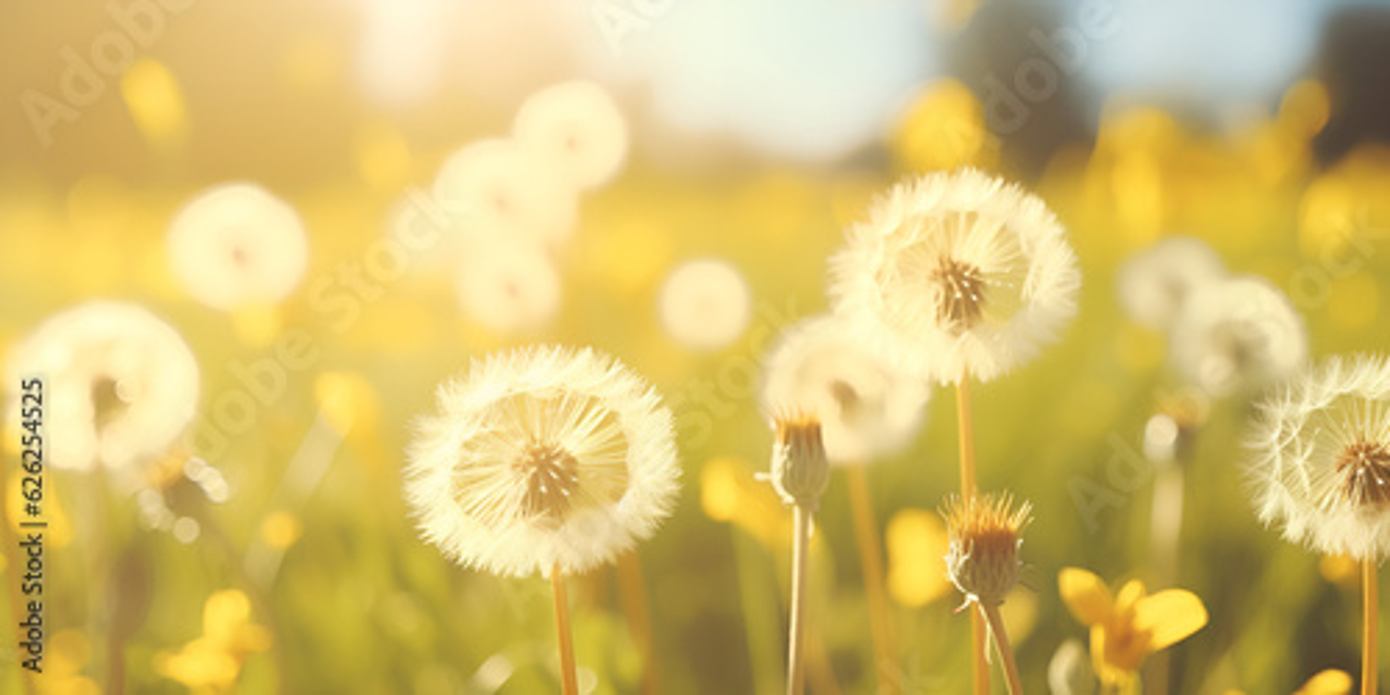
**teleop here, will the dandelion near column 957, row 276 fit between the pads at 3cm open? Return a boolean.**
false

**teleop here, will the dandelion seed near column 543, row 462 fit between the pads at 3cm open? Return a boolean.**
false

**Please tell me the depth of the dandelion near column 957, row 276 as seen from the camera. Reply in plain English.**
Approximately 36.6cm.

**Please report the distance between the lens and the dandelion seed near column 543, row 462. Reply in plain English.**
34.8cm or so.

